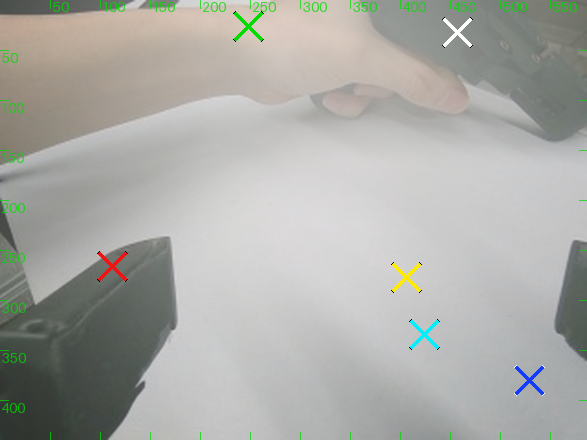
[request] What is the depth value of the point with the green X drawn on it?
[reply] ~21.4 cm
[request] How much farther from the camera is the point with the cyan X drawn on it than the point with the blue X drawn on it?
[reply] ~2.1 cm
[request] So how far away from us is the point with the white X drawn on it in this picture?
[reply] ~17.4 cm
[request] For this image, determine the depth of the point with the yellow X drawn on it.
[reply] ~17.4 cm
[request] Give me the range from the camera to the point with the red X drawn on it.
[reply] ~7.5 cm
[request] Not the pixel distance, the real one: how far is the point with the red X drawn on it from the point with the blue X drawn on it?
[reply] ~14.0 cm
